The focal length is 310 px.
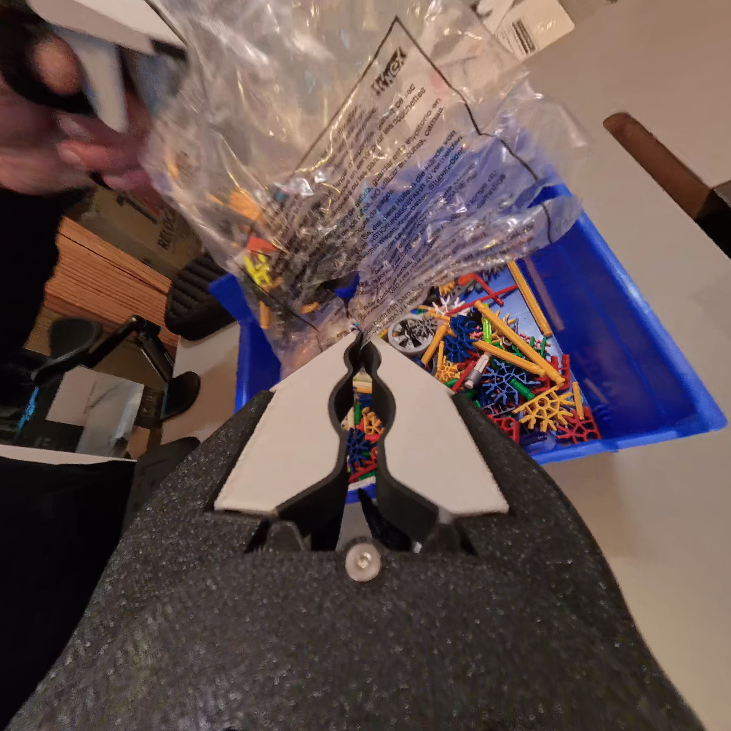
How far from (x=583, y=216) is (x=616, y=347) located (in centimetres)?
6.6

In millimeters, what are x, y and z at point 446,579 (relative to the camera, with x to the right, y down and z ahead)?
(13, 34, 49)

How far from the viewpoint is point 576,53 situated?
12.79 inches

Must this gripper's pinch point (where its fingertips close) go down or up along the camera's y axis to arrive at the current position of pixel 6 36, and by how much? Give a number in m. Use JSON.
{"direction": "up", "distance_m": 0.138}

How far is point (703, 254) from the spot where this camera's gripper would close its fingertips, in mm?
243

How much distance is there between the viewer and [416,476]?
2.76 inches

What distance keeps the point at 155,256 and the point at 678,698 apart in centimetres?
304.4

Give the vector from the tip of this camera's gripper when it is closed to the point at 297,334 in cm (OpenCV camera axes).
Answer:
(-3.5, 0.0, 0.0)

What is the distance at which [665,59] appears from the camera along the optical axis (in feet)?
0.901

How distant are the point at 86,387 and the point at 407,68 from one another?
3054 mm

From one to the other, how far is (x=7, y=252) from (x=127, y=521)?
11.48 inches

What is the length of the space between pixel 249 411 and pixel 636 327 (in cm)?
15.7

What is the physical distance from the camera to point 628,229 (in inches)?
9.33

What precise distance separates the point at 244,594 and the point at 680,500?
0.766ft

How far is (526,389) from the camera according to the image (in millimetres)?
209

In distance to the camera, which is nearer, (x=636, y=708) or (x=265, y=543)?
(x=636, y=708)

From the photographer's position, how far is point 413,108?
11.4 cm

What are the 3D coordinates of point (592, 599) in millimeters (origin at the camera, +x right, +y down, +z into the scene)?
(38, 39, 51)

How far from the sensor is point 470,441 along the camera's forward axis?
0.260 feet

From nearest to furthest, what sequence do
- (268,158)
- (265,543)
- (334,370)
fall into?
(265,543), (334,370), (268,158)

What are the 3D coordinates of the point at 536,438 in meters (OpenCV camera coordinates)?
(0.112, 0.048, 0.201)

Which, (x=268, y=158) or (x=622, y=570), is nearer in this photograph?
(x=268, y=158)

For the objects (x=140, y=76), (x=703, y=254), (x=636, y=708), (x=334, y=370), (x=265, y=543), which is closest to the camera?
(x=636, y=708)

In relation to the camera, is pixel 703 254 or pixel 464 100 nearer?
pixel 464 100

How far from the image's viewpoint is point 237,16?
0.418ft

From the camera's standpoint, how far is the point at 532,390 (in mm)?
215

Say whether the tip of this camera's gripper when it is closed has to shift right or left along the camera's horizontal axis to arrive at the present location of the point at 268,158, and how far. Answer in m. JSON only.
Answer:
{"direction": "left", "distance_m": 0.044}
